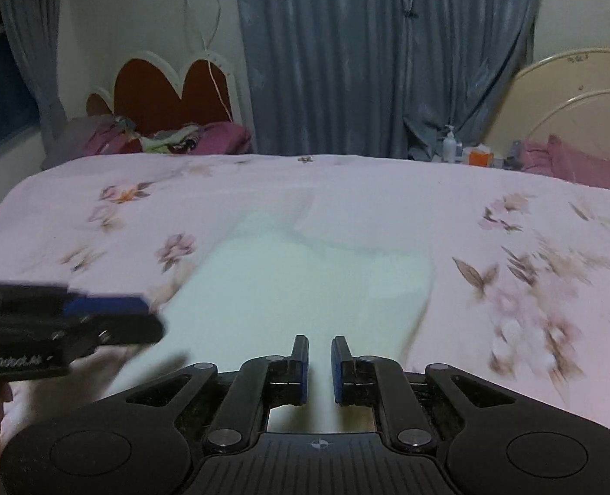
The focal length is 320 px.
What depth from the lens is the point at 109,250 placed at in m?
0.359

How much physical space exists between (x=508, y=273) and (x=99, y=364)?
382 mm

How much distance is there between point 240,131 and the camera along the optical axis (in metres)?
1.642

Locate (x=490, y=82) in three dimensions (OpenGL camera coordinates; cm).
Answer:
(77.7, 71.6, -107.3)

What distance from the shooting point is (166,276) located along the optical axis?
30.8cm

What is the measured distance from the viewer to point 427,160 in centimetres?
131.0

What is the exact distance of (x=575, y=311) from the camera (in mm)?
207

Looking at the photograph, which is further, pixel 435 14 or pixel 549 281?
pixel 435 14

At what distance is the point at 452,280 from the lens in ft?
0.874

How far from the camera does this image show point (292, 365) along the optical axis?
100mm

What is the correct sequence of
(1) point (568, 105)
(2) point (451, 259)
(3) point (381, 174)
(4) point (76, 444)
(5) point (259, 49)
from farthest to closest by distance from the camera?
(5) point (259, 49) → (1) point (568, 105) → (3) point (381, 174) → (2) point (451, 259) → (4) point (76, 444)

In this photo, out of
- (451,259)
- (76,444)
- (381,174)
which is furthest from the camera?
(381,174)

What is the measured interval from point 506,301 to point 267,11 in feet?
5.143

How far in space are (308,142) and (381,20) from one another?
0.725 metres

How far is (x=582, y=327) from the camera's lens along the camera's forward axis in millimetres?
193

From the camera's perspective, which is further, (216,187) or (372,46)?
(372,46)

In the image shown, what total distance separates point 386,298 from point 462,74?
1379 mm

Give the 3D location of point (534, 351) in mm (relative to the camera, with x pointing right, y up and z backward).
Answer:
(178, -78, -193)

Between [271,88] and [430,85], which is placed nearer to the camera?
[430,85]

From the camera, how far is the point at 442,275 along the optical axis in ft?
0.895

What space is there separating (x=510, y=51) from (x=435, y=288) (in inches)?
53.01

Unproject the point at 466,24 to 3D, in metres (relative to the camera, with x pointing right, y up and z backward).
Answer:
(0.667, 0.963, -0.994)

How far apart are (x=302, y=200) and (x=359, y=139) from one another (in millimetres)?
1228
